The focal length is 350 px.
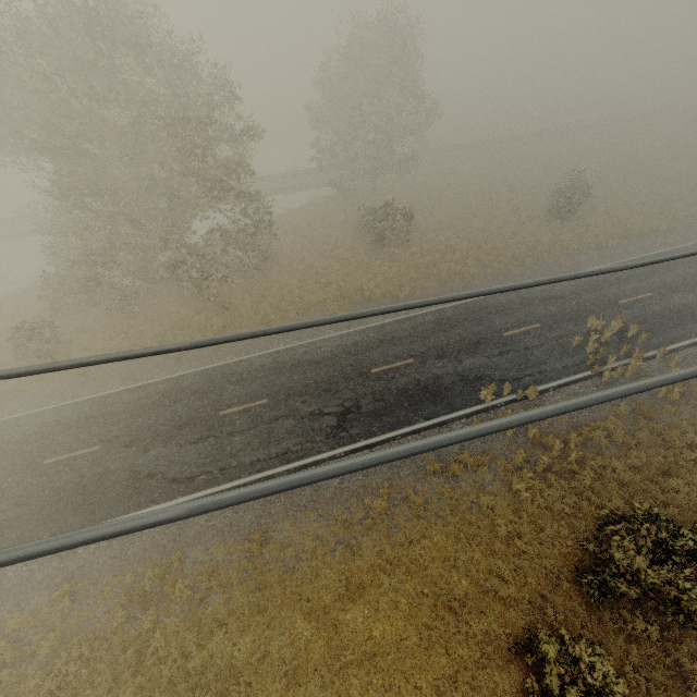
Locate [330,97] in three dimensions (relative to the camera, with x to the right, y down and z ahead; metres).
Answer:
(-1.43, -19.93, 27.67)

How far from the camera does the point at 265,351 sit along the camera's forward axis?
63.2 feet

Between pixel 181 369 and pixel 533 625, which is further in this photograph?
pixel 181 369

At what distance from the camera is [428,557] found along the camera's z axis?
1136 centimetres

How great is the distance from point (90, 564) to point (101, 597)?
1314 millimetres

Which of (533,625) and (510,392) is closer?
(533,625)

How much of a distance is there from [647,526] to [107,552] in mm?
16663

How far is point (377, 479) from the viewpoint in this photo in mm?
13383

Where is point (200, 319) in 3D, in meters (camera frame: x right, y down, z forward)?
(-9.32, -1.82, 22.02)

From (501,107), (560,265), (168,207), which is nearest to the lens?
(168,207)

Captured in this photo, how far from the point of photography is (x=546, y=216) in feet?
94.6

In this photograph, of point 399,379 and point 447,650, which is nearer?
point 447,650

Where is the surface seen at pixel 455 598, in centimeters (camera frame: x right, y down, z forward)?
(326, 760, 1060)

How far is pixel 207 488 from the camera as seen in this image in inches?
532

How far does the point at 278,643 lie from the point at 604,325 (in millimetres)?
20159

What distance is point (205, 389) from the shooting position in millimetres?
17312

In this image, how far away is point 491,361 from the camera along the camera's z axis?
17.1m

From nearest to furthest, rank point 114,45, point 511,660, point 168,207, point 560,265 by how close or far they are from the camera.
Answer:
1. point 511,660
2. point 114,45
3. point 168,207
4. point 560,265

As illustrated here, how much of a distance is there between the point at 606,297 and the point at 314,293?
17.5 m

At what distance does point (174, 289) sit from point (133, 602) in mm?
19772
